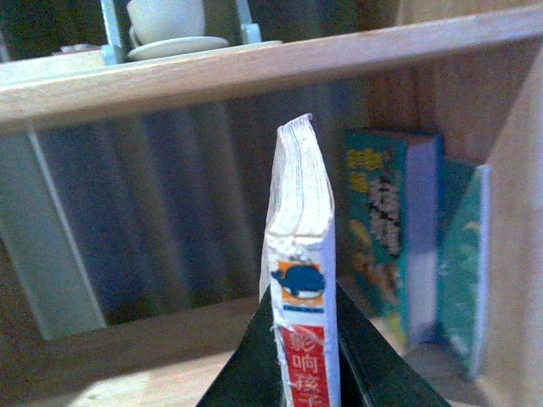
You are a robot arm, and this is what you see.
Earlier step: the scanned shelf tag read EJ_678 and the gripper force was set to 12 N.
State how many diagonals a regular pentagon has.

A regular pentagon has five diagonals.

State how much farther from the camera the surface at [359, 233] is than the spot at pixel [180, 47]. Answer in millimeters. Just the number.

264

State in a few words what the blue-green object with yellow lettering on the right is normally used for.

Reading

Who's closer to the camera, the spot at pixel [299, 246] or the thin teal book at pixel [466, 255]?

spot at pixel [299, 246]

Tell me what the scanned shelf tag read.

EJ_678

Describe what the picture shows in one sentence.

A dark gripper holds up a slim upright item with a white top and a red and blue label in front of a wooden shelf, with books on the right and white crockery above.

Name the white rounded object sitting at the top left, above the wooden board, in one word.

Cup

